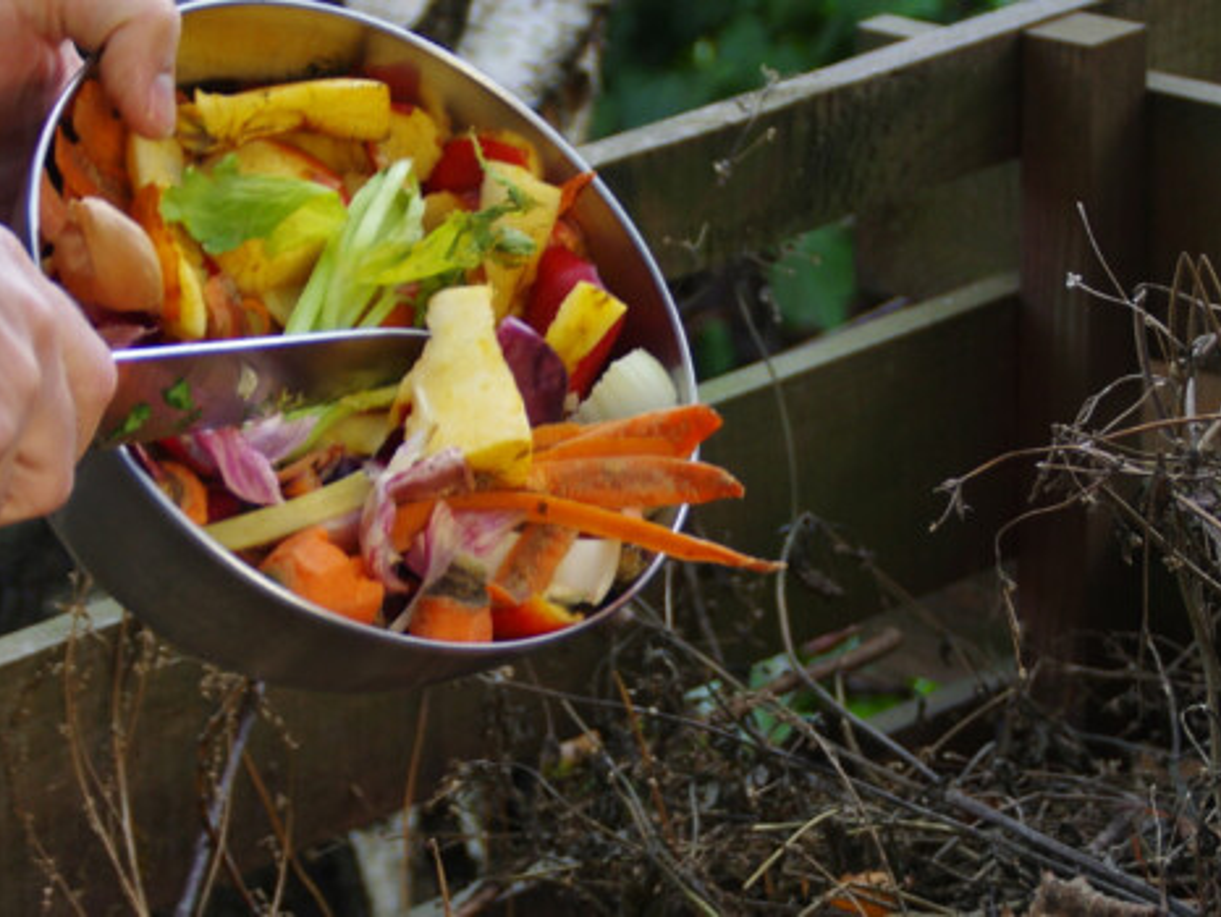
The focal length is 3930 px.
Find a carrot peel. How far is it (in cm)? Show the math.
Position in the image: (609, 525)
Edges: (441, 501), (779, 567)
Size in the image = sqrt((779 - 441)**2 + (567 - 501)**2) = 344 px
True size ~ 9.5 cm
Depth = focal length * true size / size in the image = 3930 * 9.5 / 344 = 108.5 cm
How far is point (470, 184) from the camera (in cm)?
118.6
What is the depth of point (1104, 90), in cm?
147.1
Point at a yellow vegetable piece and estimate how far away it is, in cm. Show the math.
Position in the image: (300, 111)
Edges: (200, 113), (391, 106)
Size in the image = sqrt((391 - 200)**2 + (113 - 106)**2) = 191 px
True size ~ 5.7 cm
Depth = focal length * true size / size in the image = 3930 * 5.7 / 191 = 117.3 cm
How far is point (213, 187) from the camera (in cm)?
113.0
